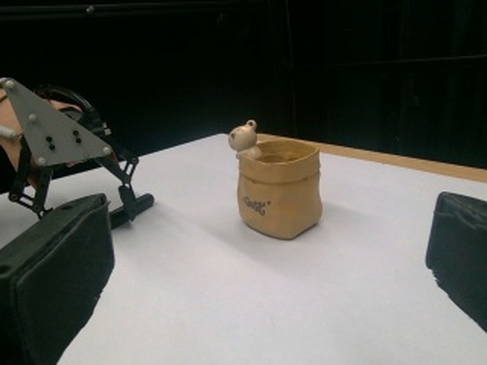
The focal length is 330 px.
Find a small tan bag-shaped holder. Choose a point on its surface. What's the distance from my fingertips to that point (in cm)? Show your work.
Where the fingertips would meet: pixel (264, 201), depth ~ 11.2 cm
Small tan bag-shaped holder: pixel (277, 189), depth ~ 29.2 cm
Forward = object depth - fingertip depth = 29.2 - 11.2 = 18.0 cm
Right of the fingertips ~ 2.6 cm
Down from the fingertips ~ 0.0 cm
Distance = sqrt(forward**2 + right**2 + down**2) = sqrt(18.0**2 + 2.6**2 + 0.0**2) = 18.2 cm
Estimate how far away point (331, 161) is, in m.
0.500
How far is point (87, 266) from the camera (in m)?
0.076
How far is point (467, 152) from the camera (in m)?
1.853
